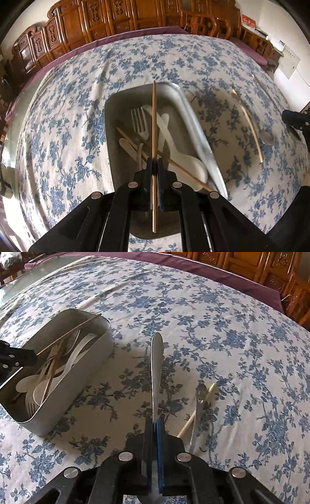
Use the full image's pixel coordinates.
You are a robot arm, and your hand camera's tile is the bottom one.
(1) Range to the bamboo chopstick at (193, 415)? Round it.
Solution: ~24 centimetres
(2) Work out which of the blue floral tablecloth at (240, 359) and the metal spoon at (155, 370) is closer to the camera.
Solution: The metal spoon
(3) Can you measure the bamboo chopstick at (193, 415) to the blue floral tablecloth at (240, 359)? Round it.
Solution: ~16 centimetres
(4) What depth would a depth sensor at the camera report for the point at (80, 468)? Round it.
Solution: ~19 centimetres
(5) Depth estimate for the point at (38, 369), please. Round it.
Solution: ~26 centimetres
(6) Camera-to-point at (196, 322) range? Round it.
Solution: ~36 centimetres
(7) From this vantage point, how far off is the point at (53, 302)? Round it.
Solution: ~39 centimetres
